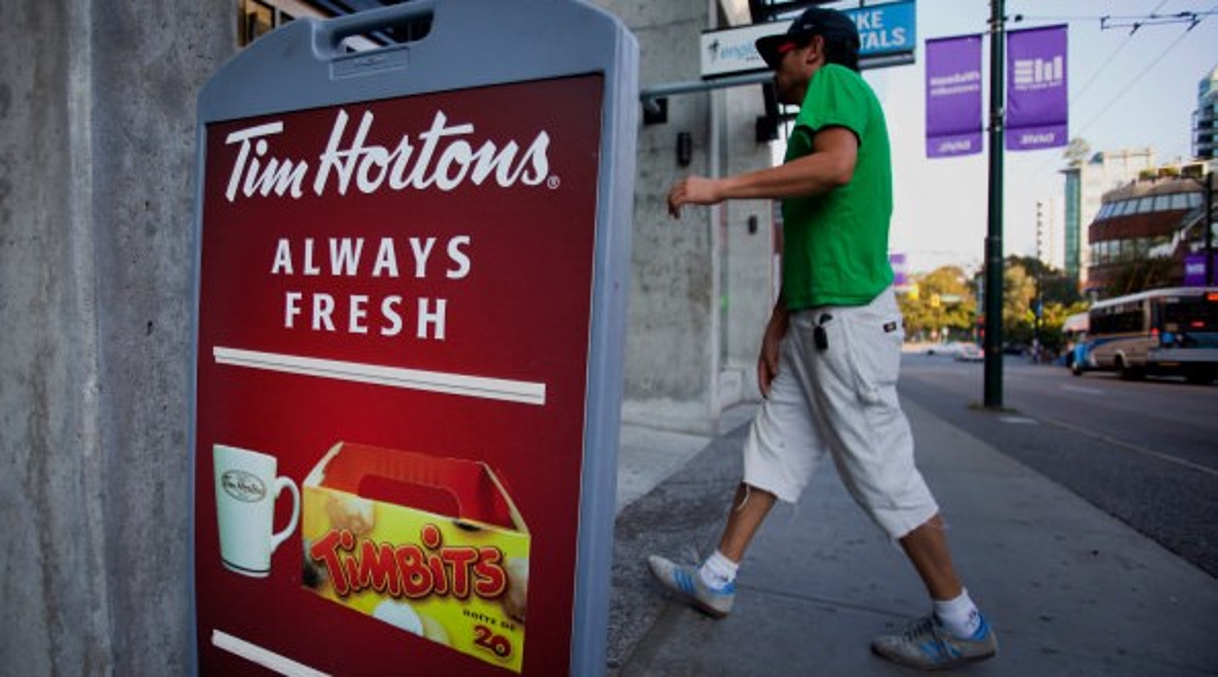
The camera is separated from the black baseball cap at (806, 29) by 2.2 meters.
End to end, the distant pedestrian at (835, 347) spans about 1.7 meters.
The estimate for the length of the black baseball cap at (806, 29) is 0.3 meters.
